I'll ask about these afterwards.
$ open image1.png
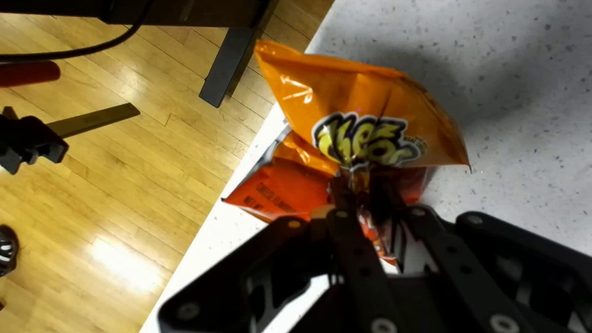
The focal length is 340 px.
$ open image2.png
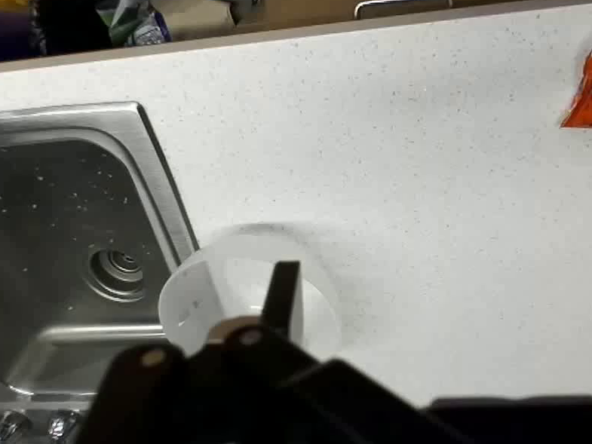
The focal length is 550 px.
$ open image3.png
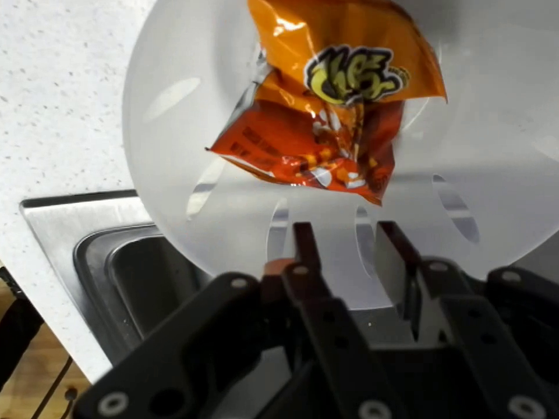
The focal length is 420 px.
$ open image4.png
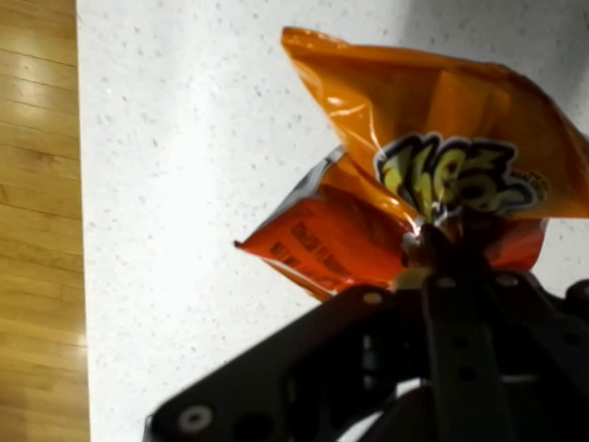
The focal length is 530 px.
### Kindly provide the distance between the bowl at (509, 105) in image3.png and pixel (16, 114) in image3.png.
~0.285 meters

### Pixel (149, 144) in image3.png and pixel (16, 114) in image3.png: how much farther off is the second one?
Pixel (16, 114) in image3.png is farther by 0.070 meters.

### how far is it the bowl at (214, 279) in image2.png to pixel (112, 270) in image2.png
Somewhere around 0.281 meters.

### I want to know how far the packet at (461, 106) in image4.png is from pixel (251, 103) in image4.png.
I get 0.162 meters.

